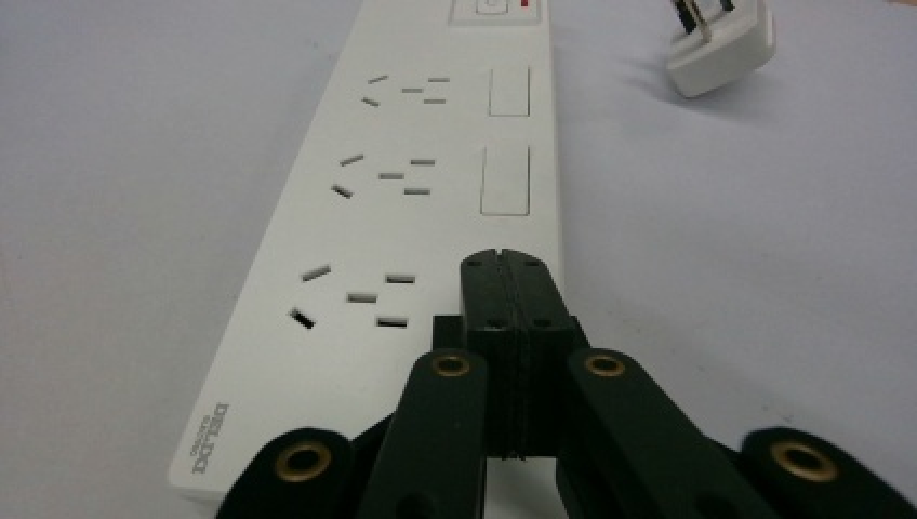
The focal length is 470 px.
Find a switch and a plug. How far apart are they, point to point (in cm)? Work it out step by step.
Switch: at (504, 191), depth ≈ 13.9 cm
Plug: at (723, 46), depth ≈ 17.2 cm
Offset across the image ≈ 10.3 cm
Depth offset = 17.2 - 13.9 = 3.3 cm
Straight-line distance = sqrt(offset across the image^2 + depth offset^2) = sqrt(10.3^2 + 3.3^2) = 10.8 cm
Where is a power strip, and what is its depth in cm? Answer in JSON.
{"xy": [422, 184], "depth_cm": 14.2}
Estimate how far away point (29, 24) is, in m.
0.273
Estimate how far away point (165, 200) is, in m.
0.181
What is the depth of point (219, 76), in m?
0.229
